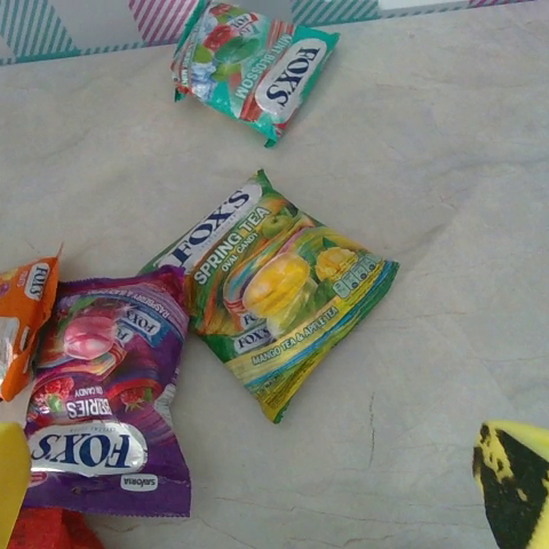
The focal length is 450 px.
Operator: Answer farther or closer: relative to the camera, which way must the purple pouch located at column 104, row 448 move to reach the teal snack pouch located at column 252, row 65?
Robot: farther
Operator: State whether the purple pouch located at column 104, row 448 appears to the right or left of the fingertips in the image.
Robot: left
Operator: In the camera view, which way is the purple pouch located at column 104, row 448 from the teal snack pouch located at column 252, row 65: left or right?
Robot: left
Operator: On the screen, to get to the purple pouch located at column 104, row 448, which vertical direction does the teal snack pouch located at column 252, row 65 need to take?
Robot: down
